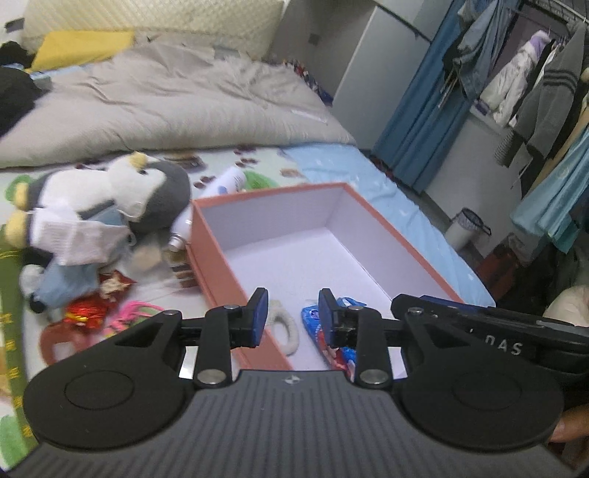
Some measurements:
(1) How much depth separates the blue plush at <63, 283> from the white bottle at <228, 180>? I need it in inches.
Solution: approximately 10.6 inches
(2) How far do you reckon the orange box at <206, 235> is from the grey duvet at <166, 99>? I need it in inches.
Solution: approximately 20.6 inches
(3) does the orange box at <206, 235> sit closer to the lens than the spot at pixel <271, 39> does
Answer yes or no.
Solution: yes
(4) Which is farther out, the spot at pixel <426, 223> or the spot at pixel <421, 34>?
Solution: the spot at pixel <421, 34>
